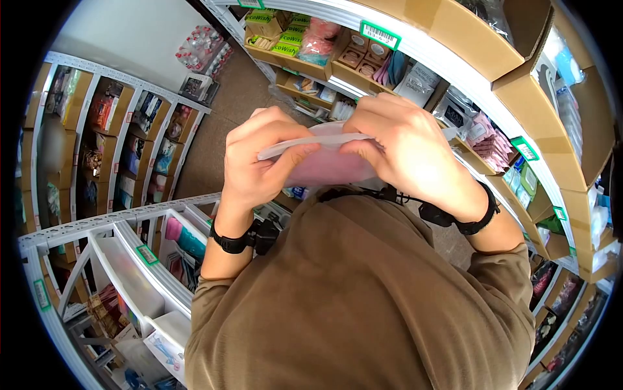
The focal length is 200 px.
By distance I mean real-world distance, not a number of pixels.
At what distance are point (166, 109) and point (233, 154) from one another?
4.624ft

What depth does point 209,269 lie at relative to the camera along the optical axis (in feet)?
0.972

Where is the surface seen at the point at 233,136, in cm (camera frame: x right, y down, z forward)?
(-8.8, -5.5, 18.0)

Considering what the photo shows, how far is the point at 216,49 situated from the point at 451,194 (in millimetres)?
1977

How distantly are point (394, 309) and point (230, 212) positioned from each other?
0.698ft

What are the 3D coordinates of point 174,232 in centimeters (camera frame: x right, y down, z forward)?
(-54.4, 14.9, 58.1)

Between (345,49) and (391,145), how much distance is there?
20.42 inches

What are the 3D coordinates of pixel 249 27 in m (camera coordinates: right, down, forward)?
(-0.234, -0.529, 0.447)

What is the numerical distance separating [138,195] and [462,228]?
184.3 cm

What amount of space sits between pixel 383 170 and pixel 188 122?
173.3cm

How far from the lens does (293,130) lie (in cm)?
18.0

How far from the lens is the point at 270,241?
278 mm

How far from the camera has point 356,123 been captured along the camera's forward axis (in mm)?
178

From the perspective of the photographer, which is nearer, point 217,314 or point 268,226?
point 217,314

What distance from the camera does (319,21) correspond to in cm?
36.4

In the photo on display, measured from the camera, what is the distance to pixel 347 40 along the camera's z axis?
469 mm

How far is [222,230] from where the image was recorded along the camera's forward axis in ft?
0.822

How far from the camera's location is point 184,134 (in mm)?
1335

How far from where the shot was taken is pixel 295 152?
0.196m
